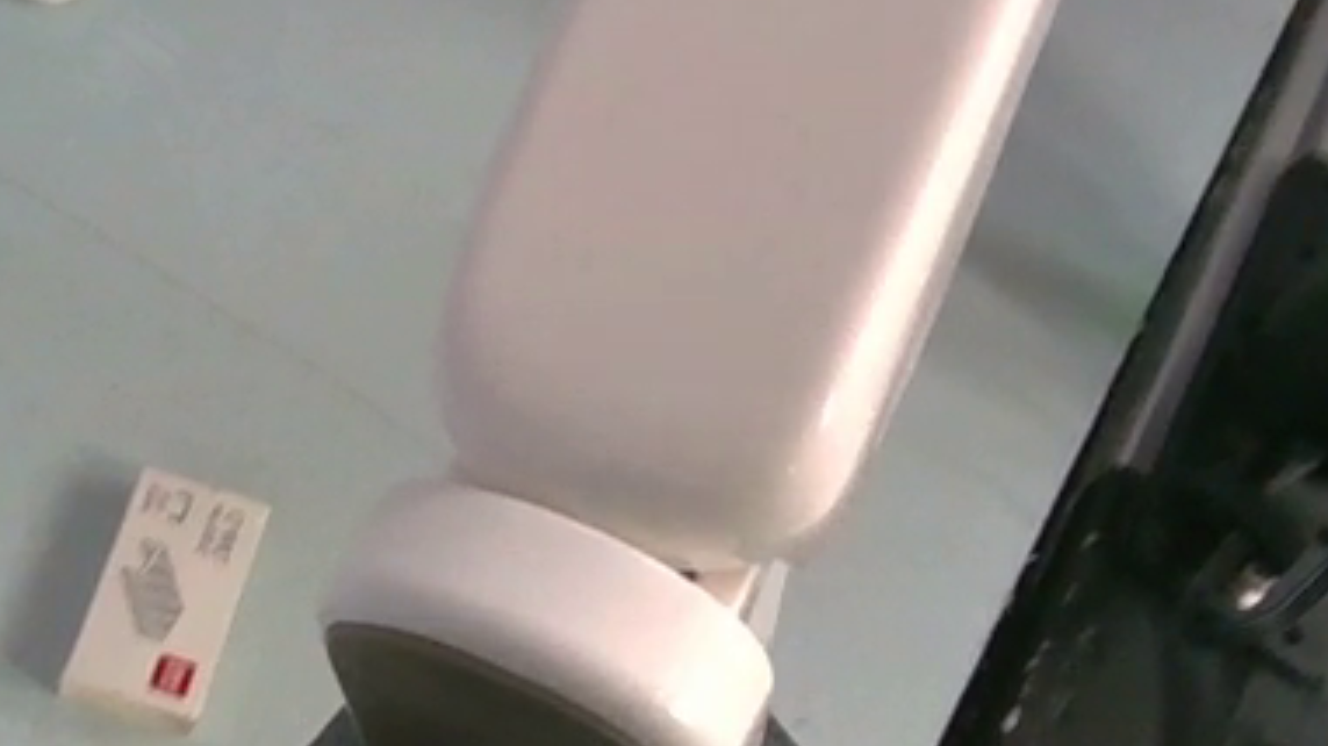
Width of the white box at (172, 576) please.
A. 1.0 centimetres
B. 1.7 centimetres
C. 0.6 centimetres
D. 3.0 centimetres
D.

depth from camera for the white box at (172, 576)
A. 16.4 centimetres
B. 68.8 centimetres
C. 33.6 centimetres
C.

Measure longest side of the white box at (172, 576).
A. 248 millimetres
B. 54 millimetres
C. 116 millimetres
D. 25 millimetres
B.

